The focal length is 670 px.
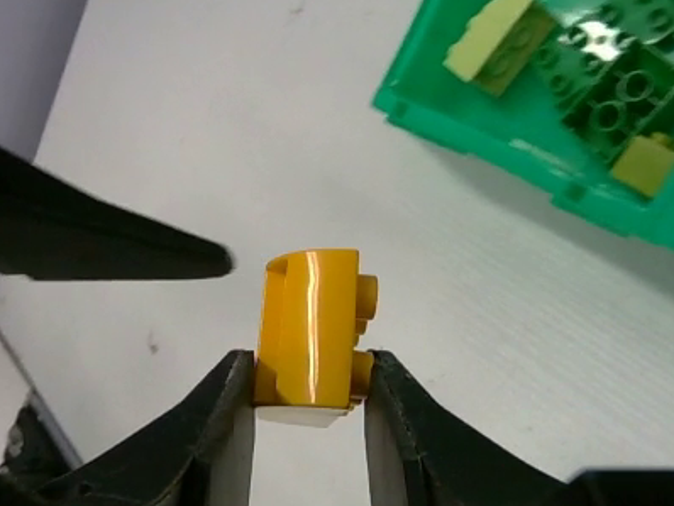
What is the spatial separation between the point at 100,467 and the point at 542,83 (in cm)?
31.0

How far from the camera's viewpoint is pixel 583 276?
0.319 metres

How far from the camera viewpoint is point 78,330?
0.593m

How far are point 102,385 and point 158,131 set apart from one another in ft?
0.724

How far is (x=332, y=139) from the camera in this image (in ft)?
1.398

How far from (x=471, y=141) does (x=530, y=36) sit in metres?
0.091

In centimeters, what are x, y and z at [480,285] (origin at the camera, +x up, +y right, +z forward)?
(-1.7, 7.4, 35.1)

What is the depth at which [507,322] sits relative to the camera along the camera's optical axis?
339mm

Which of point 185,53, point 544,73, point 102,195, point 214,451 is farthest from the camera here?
point 102,195

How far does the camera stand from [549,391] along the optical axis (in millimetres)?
322

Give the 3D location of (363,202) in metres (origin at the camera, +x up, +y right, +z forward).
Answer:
(0.030, 0.015, 0.405)

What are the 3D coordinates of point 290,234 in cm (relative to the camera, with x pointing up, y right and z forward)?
(1.2, -3.1, 44.0)

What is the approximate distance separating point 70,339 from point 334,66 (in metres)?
0.356

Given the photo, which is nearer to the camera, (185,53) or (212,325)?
(212,325)

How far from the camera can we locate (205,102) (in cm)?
51.1

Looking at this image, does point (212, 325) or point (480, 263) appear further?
point (212, 325)

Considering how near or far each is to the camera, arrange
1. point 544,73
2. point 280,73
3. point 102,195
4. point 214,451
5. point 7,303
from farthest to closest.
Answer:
point 7,303 > point 102,195 > point 280,73 > point 544,73 > point 214,451

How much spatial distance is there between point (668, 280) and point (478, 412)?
111 millimetres

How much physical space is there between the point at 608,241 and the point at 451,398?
0.113 m

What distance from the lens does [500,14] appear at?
321mm

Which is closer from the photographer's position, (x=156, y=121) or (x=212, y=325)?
(x=212, y=325)

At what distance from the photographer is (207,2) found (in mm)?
522

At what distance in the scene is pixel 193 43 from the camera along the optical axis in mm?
528
